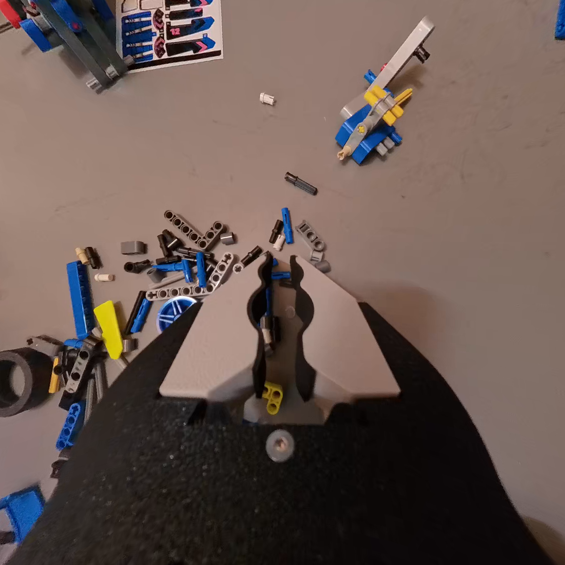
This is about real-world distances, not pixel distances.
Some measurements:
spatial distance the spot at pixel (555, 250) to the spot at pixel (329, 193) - 14.4 cm
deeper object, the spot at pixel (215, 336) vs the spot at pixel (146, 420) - the spot at pixel (215, 336)
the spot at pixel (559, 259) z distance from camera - 14.6 cm
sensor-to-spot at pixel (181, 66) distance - 18.0 cm
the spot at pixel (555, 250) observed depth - 14.7 cm
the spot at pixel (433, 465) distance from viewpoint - 4.7 cm
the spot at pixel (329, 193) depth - 16.2 cm
